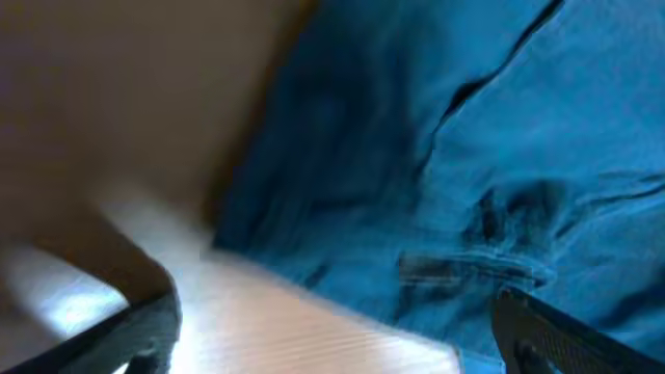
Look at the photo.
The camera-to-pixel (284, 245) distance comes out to 4.7 inches.
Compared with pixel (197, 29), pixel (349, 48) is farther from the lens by 1.1 inches.
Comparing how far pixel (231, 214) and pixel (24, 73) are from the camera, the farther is pixel (231, 214).
